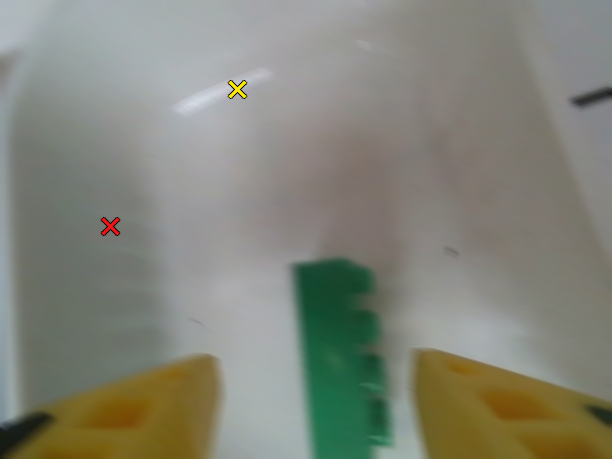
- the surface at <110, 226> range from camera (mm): 155
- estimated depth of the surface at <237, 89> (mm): 163
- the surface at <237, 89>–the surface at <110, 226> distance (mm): 79
